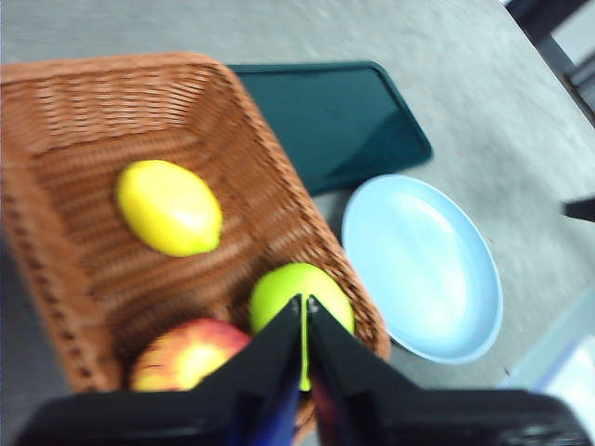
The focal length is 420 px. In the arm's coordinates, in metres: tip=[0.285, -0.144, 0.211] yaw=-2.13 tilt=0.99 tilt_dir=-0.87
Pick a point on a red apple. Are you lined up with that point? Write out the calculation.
Red apple: pixel (181, 357)
Where the gripper would land, going straight down: (180, 406)
Error right in the image ≈ -0.014 m
Error up in the image ≈ 0.013 m
Image right, in the arm's axes = (cos(yaw), sin(yaw)) = (cos(-2.13), sin(-2.13)) = (-0.531, -0.848)
Image up, in the arm's axes = (-sin(yaw), cos(yaw)) = (0.848, -0.531)
Move = error right * image right + error up * image up = -0.014 * (-0.531, -0.848) + 0.013 * (0.848, -0.531) = (0.018, 0.005) m
Goal = tip + move = (0.285, -0.144) + (0.018, 0.005) = (0.303, -0.139) m
Length of the move = sqrt(0.018^2 + 0.005^2) = 0.019 m
Lined up (within 0.02 m)? 0.019 < 0.02, so yes
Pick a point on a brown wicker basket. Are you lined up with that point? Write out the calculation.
Brown wicker basket: pixel (56, 122)
Where the gripper would land, going straight down: (180, 406)
Error right in the image ≈ -0.122 m
Error up in the image ≈ 0.177 m
Image right, in the arm's axes = (cos(yaw), sin(yaw)) = (cos(-2.13), sin(-2.13)) = (-0.531, -0.848)
Image up, in the arm's axes = (-sin(yaw), cos(yaw)) = (0.848, -0.531)
Move = error right * image right + error up * image up = -0.122 * (-0.531, -0.848) + 0.177 * (0.848, -0.531) = (0.215, 0.009) m
Goal = tip + move = (0.285, -0.144) + (0.215, 0.009) = (0.500, -0.135) m
Length of the move = sqrt(0.215^2 + 0.009^2) = 0.215 m
Lined up (within 0.02 m)? 0.215 >= 0.02, so no
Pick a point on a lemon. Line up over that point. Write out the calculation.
Lemon: pixel (169, 207)
Where the gripper would land, going straight down: (180, 406)
Error right in the image ≈ -0.036 m
Error up in the image ≈ 0.111 m
Image right, in the arm's axes = (cos(yaw), sin(yaw)) = (cos(-2.13), sin(-2.13)) = (-0.531, -0.848)
Image up, in the arm's axes = (-sin(yaw), cos(yaw)) = (0.848, -0.531)
Move = error right * image right + error up * image up = -0.036 * (-0.531, -0.848) + 0.111 * (0.848, -0.531) = (0.113, -0.028) m
Goal = tip + move = (0.285, -0.144) + (0.113, -0.028) = (0.398, -0.172) m
Length of the move = sqrt(0.113^2 + (-0.028)^2) = 0.116 m
Lined up before moving (within 0.02 m)? 0.116 >= 0.02, so no
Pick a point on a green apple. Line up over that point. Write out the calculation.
Green apple: pixel (321, 283)
Where the gripper would land, going straight down: (180, 406)
Error right in the image ≈ 0.070 m
Error up in the image ≈ 0.071 m
Image right, in the arm's axes = (cos(yaw), sin(yaw)) = (cos(-2.13), sin(-2.13)) = (-0.531, -0.848)
Image up, in the arm's axes = (-sin(yaw), cos(yaw)) = (0.848, -0.531)
Move = error right * image right + error up * image up = 0.070 * (-0.531, -0.848) + 0.071 * (0.848, -0.531) = (0.023, -0.097) m
Goal = tip + move = (0.285, -0.144) + (0.023, -0.097) = (0.308, -0.241) m
Length of the move = sqrt(0.023^2 + (-0.097)^2) = 0.100 m
Lined up before moving (within 0.02 m)? 0.100 >= 0.02, so no
